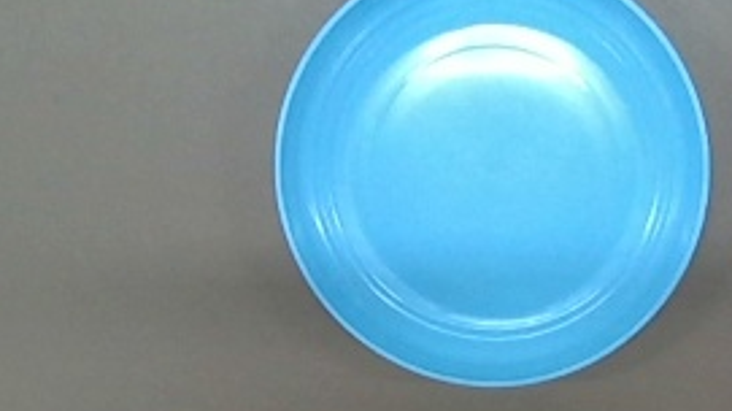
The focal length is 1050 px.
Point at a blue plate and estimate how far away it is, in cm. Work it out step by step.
Location: (495, 136)
Opposite edges: (276, 167), (709, 167)
Size in pixels = 709 - 276 = 433 px
Actual size ≈ 19.7 cm
Distance from the camera = focal length × actual size / size in pixels = 1050 × 19.7 / 433 = 47.8 cm
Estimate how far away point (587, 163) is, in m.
0.49
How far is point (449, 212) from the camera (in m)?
0.50
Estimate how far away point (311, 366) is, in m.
0.52
